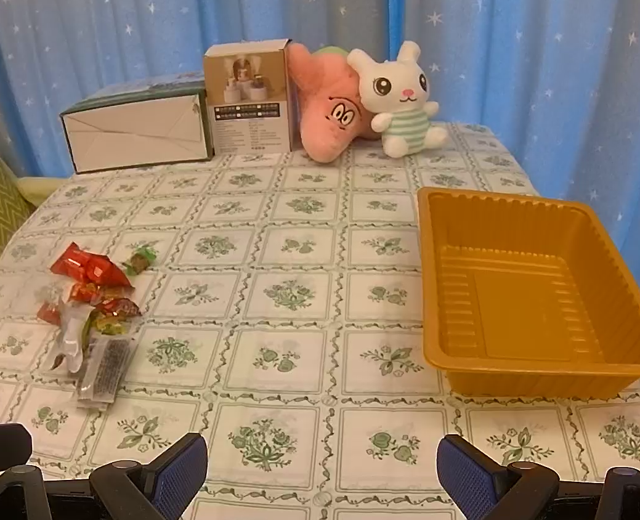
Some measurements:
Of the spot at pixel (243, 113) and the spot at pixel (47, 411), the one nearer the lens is the spot at pixel (47, 411).
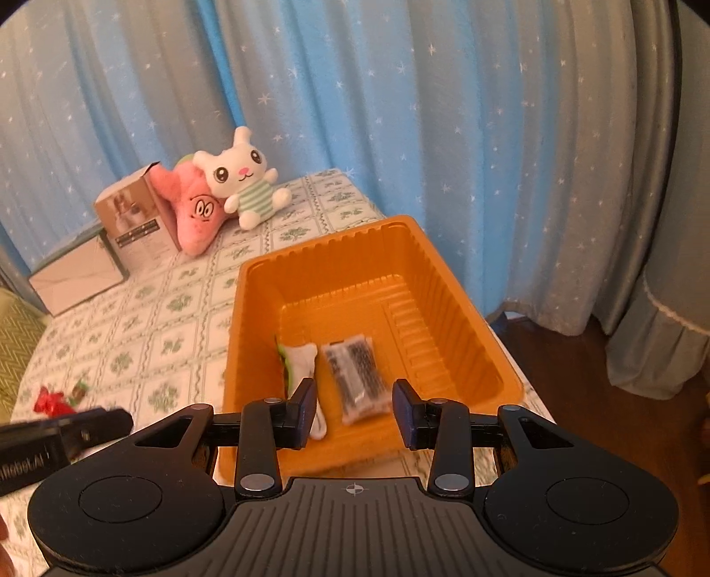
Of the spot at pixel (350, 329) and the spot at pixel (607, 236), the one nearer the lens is the spot at pixel (350, 329).
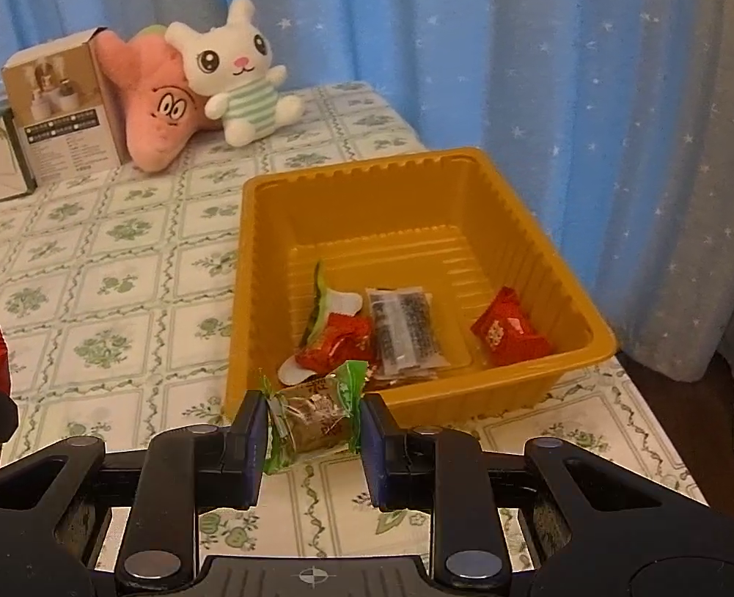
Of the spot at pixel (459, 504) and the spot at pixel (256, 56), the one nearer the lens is the spot at pixel (459, 504).
